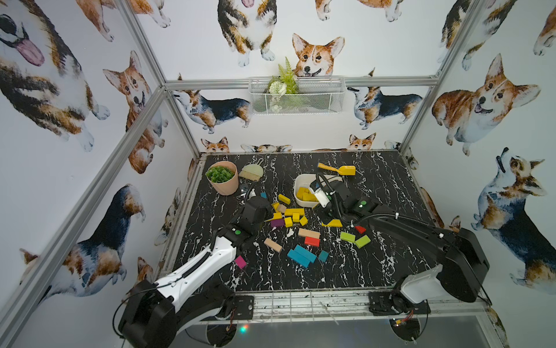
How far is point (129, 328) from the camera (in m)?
0.42
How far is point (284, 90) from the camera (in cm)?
83.0
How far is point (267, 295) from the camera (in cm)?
79.2
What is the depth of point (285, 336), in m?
0.74
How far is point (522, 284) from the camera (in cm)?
63.7
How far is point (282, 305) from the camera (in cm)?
76.6
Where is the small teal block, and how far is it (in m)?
(323, 255), 0.857 m
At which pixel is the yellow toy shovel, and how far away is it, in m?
(344, 170), 1.153 m
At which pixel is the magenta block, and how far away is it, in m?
(239, 261), 0.858 m
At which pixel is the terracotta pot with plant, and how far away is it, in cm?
(223, 176), 97.5 cm
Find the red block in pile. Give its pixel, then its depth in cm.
(309, 240), 90.4 cm
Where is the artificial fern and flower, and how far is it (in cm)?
(282, 90), 82.8 cm
